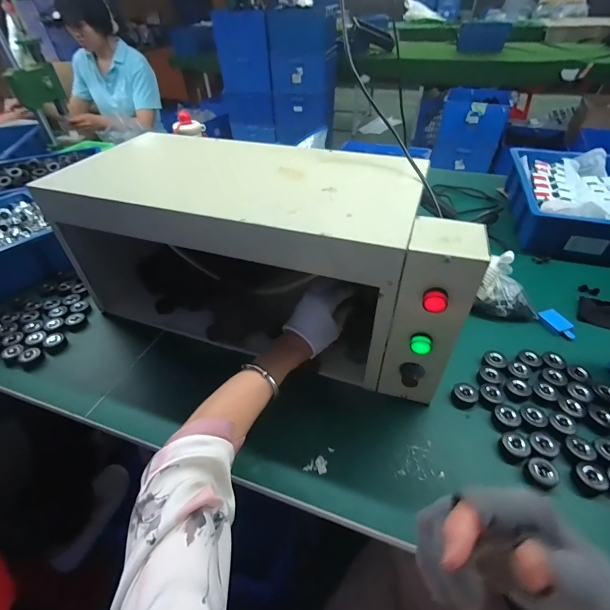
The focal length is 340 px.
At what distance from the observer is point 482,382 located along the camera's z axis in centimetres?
56.6

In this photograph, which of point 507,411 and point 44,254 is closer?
point 507,411

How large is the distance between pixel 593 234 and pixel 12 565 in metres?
1.389

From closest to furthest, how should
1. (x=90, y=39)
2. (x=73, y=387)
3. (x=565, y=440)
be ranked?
(x=565, y=440) → (x=73, y=387) → (x=90, y=39)

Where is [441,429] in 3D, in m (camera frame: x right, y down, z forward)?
(0.209, 0.189, 0.520)

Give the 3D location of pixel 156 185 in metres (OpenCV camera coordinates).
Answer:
(-0.233, -0.188, 0.534)

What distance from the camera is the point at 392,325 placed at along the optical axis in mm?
461

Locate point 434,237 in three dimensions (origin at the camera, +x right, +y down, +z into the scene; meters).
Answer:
(0.151, -0.078, 0.396)

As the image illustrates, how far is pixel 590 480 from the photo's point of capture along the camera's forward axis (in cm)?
44.5

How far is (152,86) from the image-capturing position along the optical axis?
1552 mm

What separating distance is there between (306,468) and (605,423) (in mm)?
442

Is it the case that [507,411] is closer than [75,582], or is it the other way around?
[507,411]

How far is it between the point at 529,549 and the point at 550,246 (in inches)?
31.99

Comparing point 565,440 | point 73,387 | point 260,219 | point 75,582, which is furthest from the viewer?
point 75,582

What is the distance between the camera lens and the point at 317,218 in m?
0.446

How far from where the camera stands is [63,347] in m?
0.657

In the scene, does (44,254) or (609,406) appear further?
(44,254)

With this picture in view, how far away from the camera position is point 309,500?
464mm

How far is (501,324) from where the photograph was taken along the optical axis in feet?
2.215

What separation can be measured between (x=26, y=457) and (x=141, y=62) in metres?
1.595

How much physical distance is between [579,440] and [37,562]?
1009mm

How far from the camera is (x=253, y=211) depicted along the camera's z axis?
456 mm

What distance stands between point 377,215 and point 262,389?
276 millimetres
